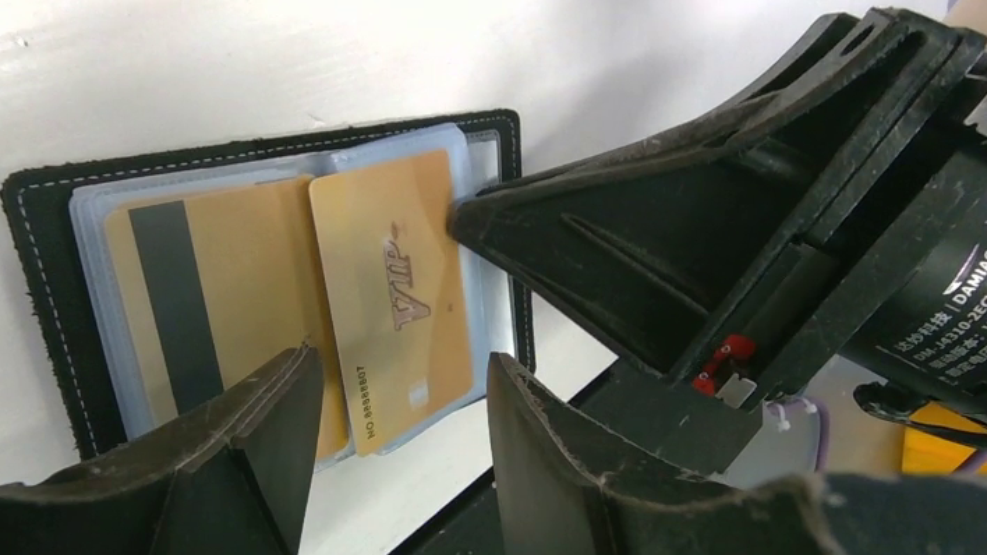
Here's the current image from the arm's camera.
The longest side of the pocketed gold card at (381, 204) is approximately nine centimetres.
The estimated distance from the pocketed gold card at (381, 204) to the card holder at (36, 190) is nine centimetres.
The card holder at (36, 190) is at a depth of thirteen centimetres.
